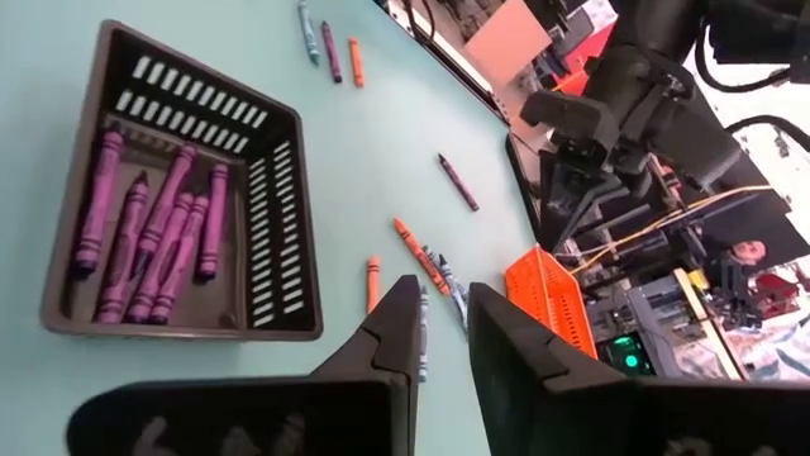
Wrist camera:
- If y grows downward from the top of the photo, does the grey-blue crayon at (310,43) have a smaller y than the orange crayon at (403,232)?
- Yes.
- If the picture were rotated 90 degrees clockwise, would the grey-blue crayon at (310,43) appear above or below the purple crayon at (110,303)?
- Below.
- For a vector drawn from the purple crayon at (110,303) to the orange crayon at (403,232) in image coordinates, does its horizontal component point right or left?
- Right.
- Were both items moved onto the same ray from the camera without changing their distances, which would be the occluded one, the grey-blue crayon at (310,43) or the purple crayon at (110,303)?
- The grey-blue crayon.
